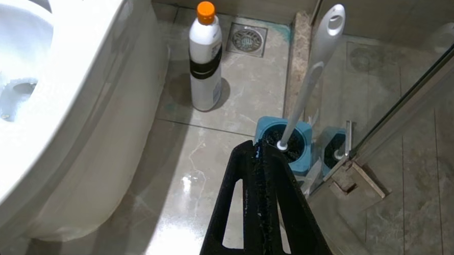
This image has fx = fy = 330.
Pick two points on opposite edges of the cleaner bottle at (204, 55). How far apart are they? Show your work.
Physical size ≈ 6.0 cm
Opposite edges: (190, 55), (221, 55)
Size in the image = 221 - 190 = 31 px
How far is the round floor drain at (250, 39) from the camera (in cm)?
88.8
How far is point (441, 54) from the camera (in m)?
0.24
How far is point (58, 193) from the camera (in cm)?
45.3
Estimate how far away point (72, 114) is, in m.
0.33
